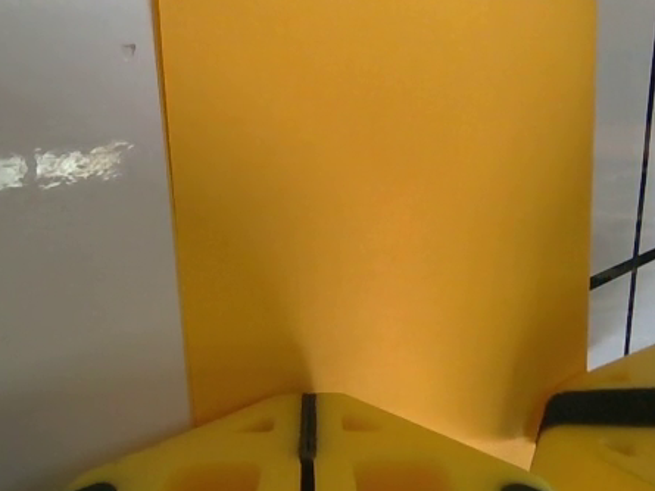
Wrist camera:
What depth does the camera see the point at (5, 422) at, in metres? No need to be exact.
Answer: Its depth is about 0.07 m.
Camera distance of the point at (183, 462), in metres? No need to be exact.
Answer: Around 0.07 m.
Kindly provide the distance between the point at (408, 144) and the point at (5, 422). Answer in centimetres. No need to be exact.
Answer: Roughly 7 cm.
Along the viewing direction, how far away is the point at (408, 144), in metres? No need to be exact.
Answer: 0.10 m, roughly.
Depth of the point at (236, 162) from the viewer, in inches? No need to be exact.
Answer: That's 3 in.
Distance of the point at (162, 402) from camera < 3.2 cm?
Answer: nope
